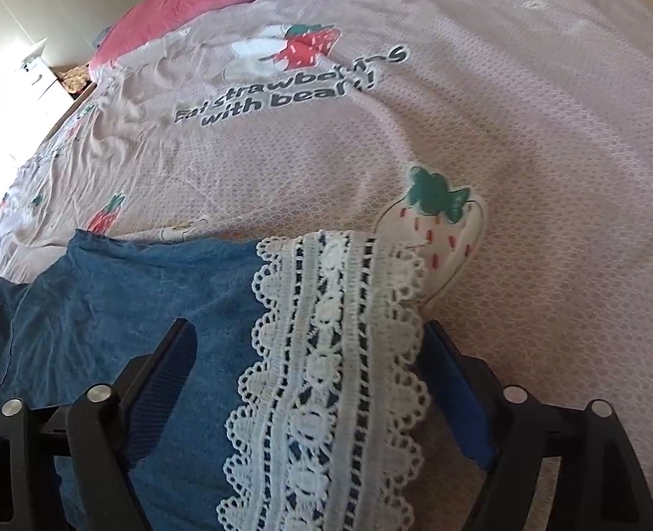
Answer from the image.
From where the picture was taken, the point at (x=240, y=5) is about 481 millimeters away.
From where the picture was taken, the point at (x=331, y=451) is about 85 millimeters away.
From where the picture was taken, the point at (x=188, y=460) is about 117 millimeters away.
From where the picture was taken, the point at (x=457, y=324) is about 114 millimeters away.
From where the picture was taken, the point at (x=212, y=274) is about 160 millimeters away.
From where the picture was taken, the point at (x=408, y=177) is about 156 millimeters away.
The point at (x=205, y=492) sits 107 millimeters from the camera.
